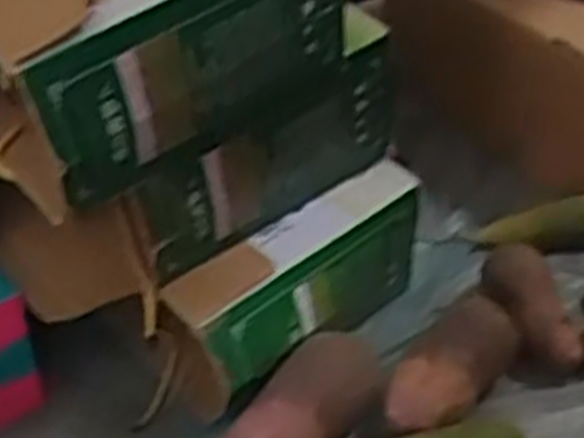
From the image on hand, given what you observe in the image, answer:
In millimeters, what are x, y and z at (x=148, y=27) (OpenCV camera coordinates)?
(-94, -125, 694)

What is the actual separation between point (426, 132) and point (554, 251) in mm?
245

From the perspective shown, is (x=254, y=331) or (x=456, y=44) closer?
(x=254, y=331)

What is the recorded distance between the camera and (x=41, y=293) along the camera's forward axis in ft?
3.07

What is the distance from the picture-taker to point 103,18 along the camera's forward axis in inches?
27.04

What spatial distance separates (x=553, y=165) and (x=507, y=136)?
0.07m

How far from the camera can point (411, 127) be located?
1.26 meters

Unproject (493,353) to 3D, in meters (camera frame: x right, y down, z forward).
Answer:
(0.182, 0.122, 0.967)

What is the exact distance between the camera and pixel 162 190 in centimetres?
80.3

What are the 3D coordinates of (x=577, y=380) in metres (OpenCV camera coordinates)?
(0.256, 0.145, 0.961)

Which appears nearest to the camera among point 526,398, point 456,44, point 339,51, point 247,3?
point 247,3

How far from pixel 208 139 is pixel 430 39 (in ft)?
1.43

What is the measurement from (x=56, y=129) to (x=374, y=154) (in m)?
0.37

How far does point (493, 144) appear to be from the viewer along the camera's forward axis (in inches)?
49.96

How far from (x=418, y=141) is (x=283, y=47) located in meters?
0.51

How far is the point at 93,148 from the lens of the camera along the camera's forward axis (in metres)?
0.72

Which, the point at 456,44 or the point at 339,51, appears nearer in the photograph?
the point at 339,51

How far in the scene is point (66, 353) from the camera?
93.9 centimetres

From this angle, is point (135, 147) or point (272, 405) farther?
point (272, 405)

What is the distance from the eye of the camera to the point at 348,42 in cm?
89.2

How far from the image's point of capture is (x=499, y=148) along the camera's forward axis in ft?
4.18

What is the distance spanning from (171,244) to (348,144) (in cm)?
19.6

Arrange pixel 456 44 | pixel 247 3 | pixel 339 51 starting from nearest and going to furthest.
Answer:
1. pixel 247 3
2. pixel 339 51
3. pixel 456 44
